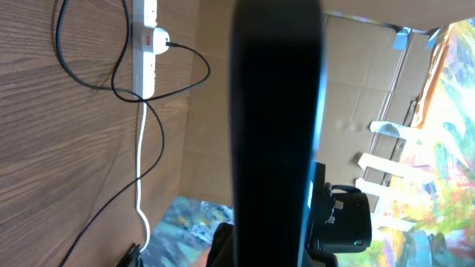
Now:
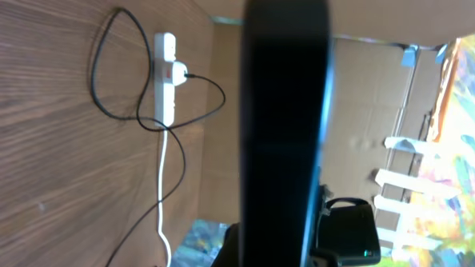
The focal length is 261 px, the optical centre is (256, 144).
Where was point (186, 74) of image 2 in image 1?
[168, 43]
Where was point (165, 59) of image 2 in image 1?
[145, 24]
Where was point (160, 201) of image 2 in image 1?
[138, 177]
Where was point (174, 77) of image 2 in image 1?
[155, 45]
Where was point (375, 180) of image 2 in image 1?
[358, 163]
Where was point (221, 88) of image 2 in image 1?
[206, 61]
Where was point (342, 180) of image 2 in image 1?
[326, 161]
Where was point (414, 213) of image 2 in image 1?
[392, 196]
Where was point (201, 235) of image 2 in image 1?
[182, 212]
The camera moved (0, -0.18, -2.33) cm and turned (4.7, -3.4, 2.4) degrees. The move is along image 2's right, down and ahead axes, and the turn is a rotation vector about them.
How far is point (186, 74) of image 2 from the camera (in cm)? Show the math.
Same point in image 1: (168, 43)
Lens distortion: small
With the camera's turn undone = (168, 43) rotated by (-4.7, 3.4, -2.4) degrees = (184, 72)
Disparity in x = 184 - 186 = -2 px, too small to triangulate
Estimated depth: about 58.6 cm
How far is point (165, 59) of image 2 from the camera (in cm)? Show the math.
Same point in image 1: (145, 24)
Lens distortion: small
With the camera's turn undone = (145, 24) rotated by (-4.7, 3.4, -2.4) degrees = (162, 56)
Disparity in x = 162 - 165 = -3 px, too small to triangulate
Estimated depth: about 55.6 cm
